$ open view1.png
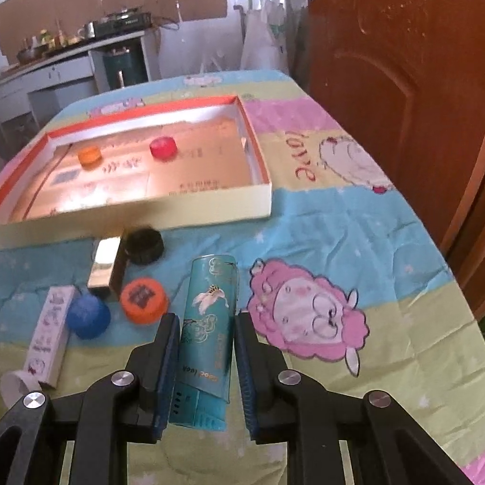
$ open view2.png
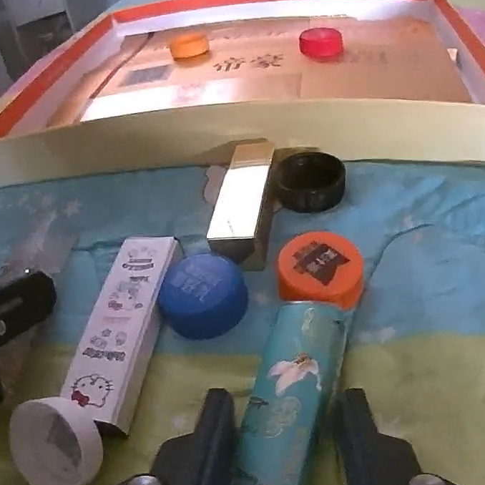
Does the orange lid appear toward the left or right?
Right
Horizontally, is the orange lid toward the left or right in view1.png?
Left
